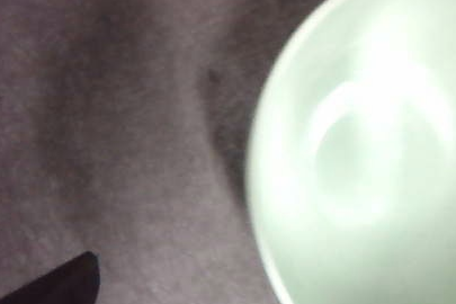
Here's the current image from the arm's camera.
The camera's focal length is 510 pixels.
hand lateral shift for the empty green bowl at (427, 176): right 6 cm
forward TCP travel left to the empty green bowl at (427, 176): 9 cm
